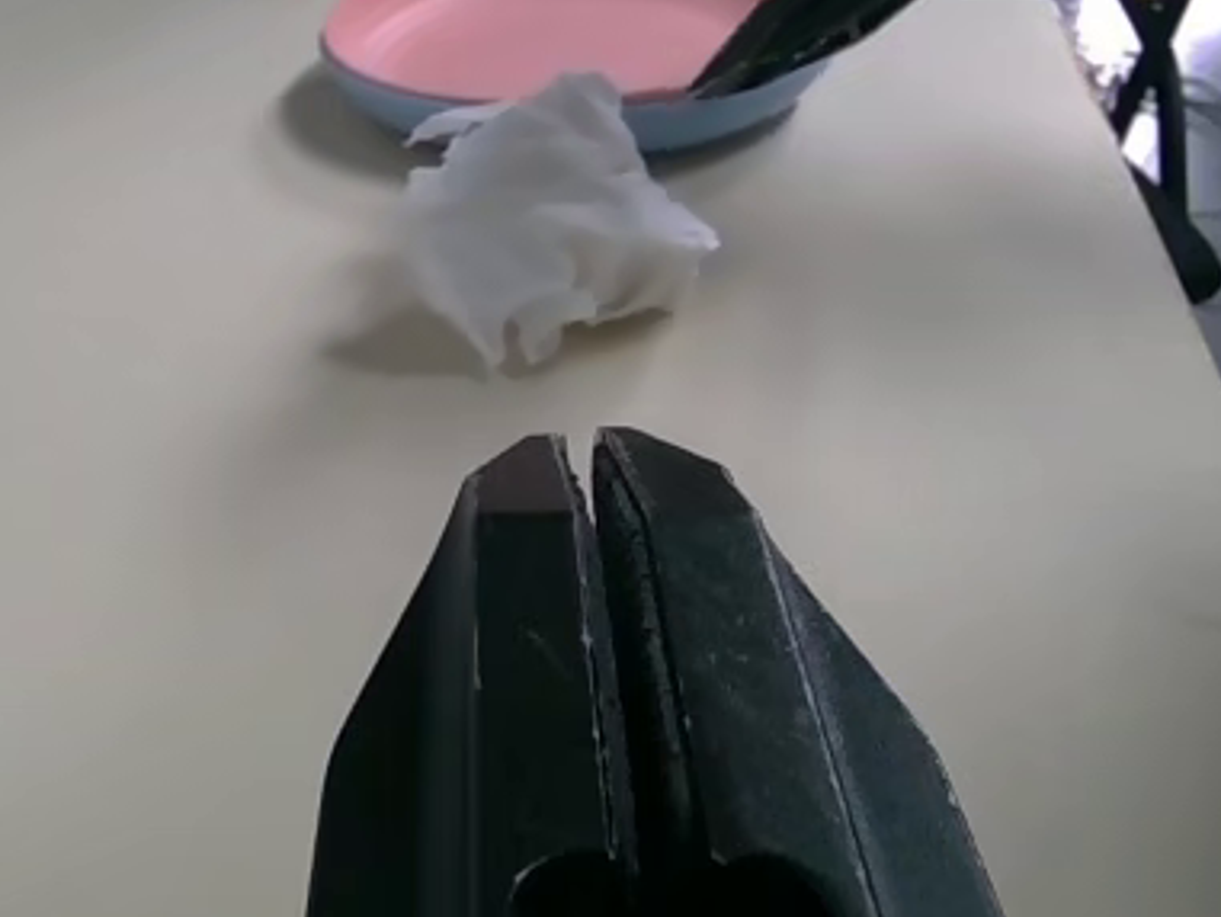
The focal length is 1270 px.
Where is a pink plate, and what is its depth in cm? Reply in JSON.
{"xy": [479, 20], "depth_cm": 51.2}
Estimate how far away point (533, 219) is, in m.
0.301
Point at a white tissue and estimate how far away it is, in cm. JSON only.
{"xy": [543, 229], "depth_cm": 30.0}
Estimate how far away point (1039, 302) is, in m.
0.323
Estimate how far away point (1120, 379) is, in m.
0.295
